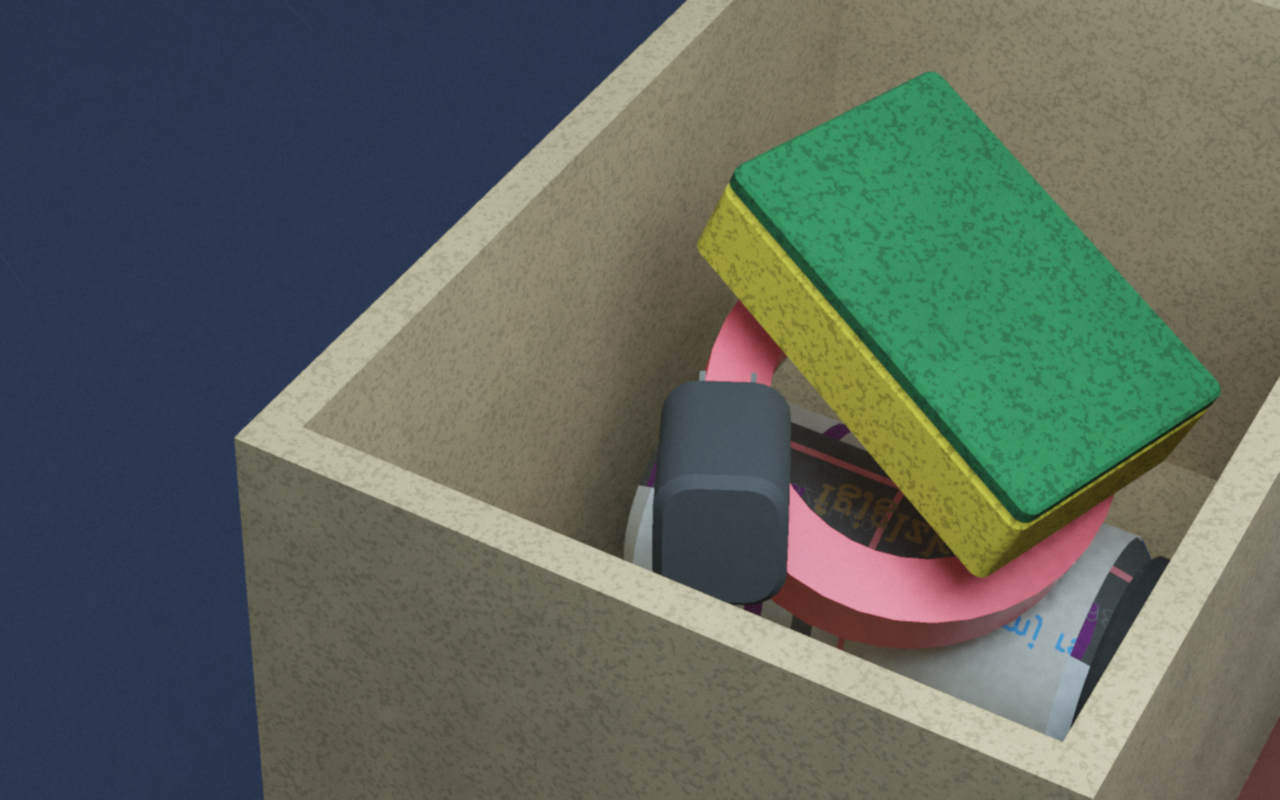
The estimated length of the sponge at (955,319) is 0.116 m.
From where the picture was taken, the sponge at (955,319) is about 0.652 m away.
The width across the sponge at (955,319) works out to 0.078 m.
